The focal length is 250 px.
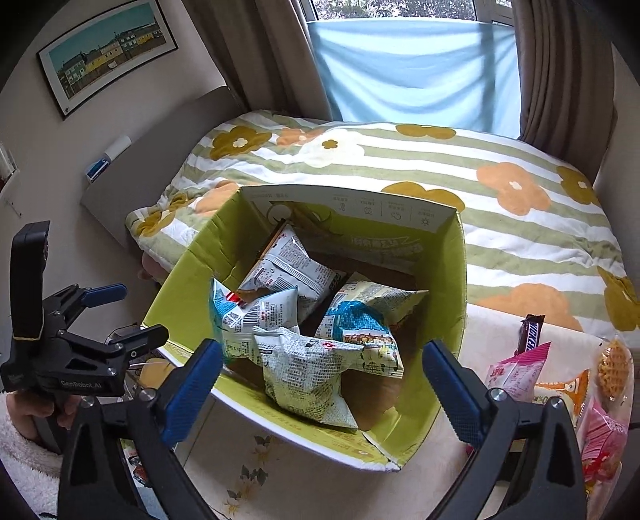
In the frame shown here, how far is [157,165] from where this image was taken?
86.3 centimetres

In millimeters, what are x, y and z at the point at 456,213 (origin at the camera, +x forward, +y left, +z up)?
(208, -134, 58)

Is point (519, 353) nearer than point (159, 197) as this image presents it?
Yes

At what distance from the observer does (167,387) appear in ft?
0.230

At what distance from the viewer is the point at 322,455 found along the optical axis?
0.405 feet

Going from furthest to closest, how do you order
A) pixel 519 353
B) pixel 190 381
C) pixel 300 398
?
pixel 519 353
pixel 300 398
pixel 190 381

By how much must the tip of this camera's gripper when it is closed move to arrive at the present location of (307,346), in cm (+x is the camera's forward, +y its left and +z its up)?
(6.6, 1.1, -2.4)

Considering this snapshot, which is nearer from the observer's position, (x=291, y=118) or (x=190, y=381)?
(x=190, y=381)

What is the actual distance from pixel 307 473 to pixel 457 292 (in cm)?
24.7

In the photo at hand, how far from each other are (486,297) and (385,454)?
401 mm

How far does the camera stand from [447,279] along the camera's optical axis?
20.1cm

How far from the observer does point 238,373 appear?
28.4 cm

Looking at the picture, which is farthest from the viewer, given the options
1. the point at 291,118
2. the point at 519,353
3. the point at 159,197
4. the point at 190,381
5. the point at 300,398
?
the point at 291,118

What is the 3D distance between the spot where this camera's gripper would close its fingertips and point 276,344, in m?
0.090

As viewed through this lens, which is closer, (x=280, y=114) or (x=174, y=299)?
(x=174, y=299)

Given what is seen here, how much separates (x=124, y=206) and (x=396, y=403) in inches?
44.25

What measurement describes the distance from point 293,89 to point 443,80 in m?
0.779

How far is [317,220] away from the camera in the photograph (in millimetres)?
313

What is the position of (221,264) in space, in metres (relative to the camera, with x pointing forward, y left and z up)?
(0.318, 0.135, 0.011)

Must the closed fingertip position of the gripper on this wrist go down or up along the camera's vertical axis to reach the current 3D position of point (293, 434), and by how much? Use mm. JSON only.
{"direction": "down", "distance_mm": 72}

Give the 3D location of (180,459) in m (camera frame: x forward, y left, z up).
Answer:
(0.239, 0.205, -0.275)

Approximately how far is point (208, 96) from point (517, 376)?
5.091ft

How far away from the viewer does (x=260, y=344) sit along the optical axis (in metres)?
0.214

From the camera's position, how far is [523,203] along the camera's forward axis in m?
0.525

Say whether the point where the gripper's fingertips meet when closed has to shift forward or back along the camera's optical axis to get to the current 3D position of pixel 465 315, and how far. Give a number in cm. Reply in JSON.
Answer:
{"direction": "forward", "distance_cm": 2.5}

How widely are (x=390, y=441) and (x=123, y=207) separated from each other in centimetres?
113.5

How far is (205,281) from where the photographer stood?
296 millimetres
